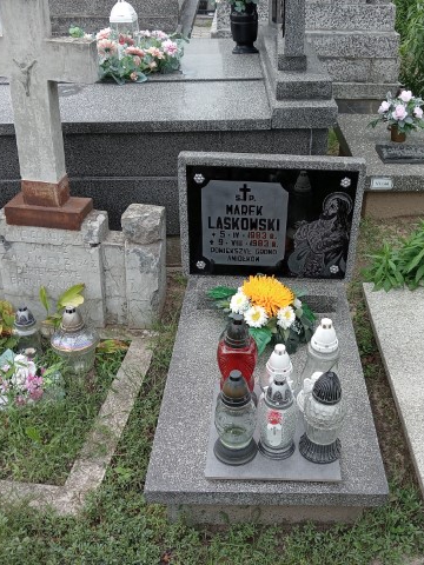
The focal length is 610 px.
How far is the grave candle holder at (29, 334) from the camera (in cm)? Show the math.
Endpoints: (20, 307), (40, 355)
True size ~ 18.4 cm
Apparent size = sqrt((40 - 20)**2 + (355 - 307)**2) = 52 px
Depth = focal length * true size / apparent size = 610 * 18.4 / 52 = 215.8 cm
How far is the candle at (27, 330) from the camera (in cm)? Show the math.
Endpoints: (25, 306), (27, 349)
True size ~ 14.8 cm
Apparent size = sqrt((27 - 25)**2 + (349 - 306)**2) = 43 px
Depth = focal length * true size / apparent size = 610 * 14.8 / 43 = 210.0 cm
